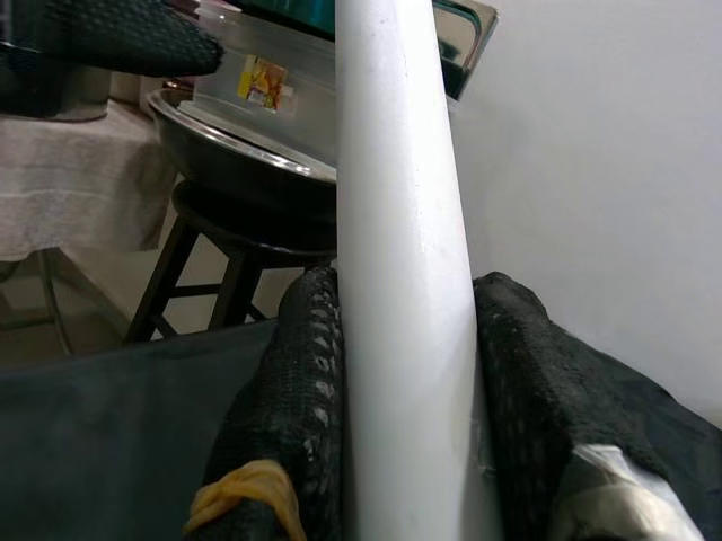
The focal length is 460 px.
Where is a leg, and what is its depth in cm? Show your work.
Pixel: (402, 224)
Edges: (337, 272), (469, 268)
Apparent size = √((469 − 337)² + (272 − 268)²) = 132 px
Physical size ≈ 2.4 cm
Distance = focal length × physical size ÷ apparent size = 460 × 2.4 ÷ 132 = 8.4 cm
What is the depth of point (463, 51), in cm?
67.0
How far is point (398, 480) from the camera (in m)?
0.065
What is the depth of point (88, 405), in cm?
22.1
